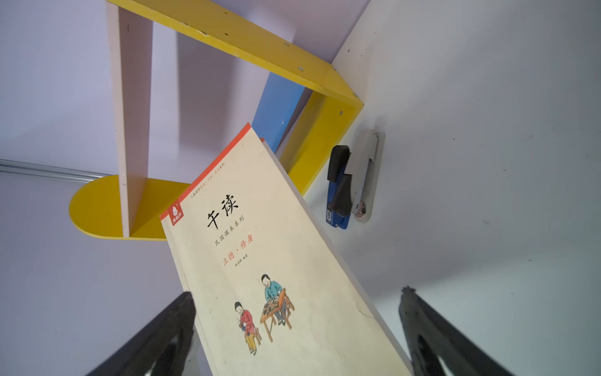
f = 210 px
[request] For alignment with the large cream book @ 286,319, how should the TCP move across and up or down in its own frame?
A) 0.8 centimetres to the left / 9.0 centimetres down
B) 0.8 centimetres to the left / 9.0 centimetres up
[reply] A)
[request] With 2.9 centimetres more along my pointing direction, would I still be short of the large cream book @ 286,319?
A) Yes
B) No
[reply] A)
